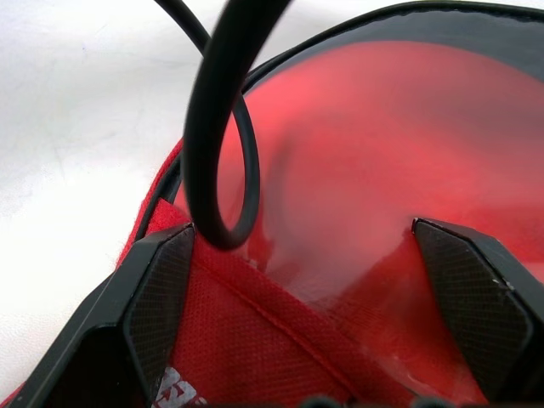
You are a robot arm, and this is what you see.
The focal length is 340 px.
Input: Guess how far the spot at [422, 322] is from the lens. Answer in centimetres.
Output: Roughly 8.8 centimetres.
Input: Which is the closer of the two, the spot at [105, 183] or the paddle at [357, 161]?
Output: Looks like the paddle at [357, 161].
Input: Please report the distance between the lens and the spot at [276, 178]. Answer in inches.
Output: I'd say 4.5 inches.
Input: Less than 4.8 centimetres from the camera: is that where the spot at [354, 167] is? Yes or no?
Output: no
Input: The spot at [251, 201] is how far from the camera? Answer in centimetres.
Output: It's roughly 10.8 centimetres from the lens.
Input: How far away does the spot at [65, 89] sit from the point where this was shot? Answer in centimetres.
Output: Maybe 18.3 centimetres.
